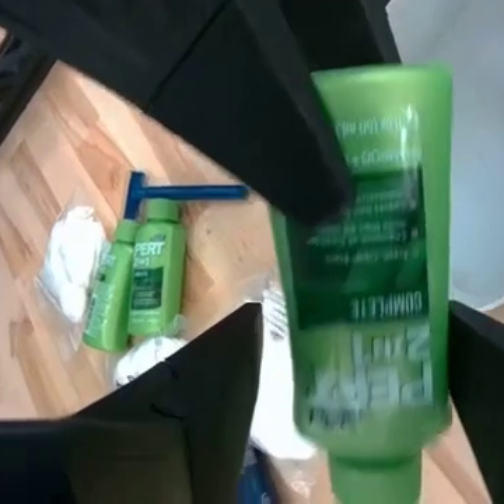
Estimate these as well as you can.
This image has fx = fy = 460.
**Question:** Sideways distance, fingertips to the green bottle @ column 157, row 275?
**Answer:** The arm's lateral step to align the jaws with the green bottle @ column 157, row 275 is 12.1 cm to the left.

**Question:** How much approach distance remains between the fingertips and the green bottle @ column 157, row 275?
**Answer:** The gripper's remaining advance to be level with the green bottle @ column 157, row 275 is 19.4 cm.

